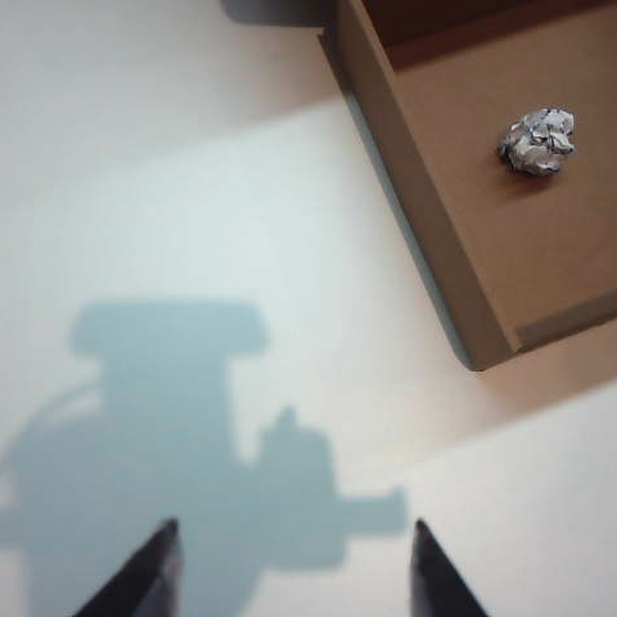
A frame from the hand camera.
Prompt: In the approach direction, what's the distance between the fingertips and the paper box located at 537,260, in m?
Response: around 0.214 m

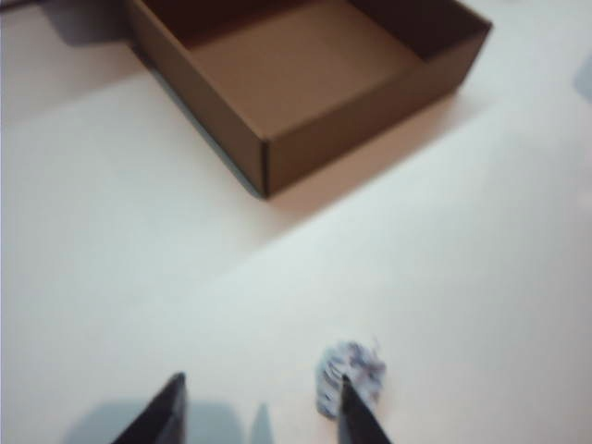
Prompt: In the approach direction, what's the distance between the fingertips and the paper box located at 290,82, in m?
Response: around 0.300 m

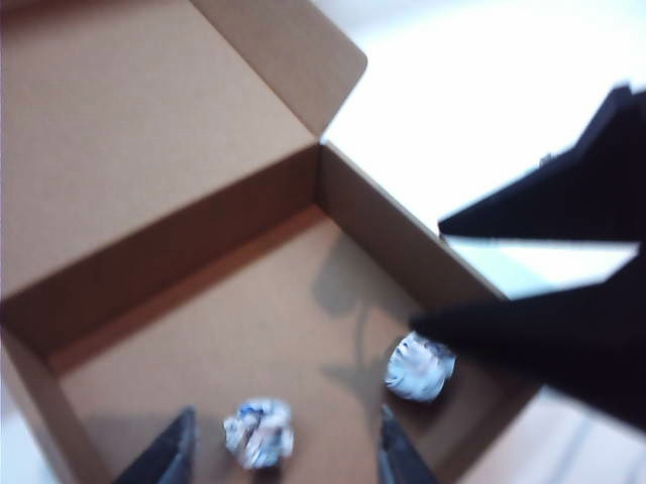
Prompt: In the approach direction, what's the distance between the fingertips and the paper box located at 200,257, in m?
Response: around 0.185 m

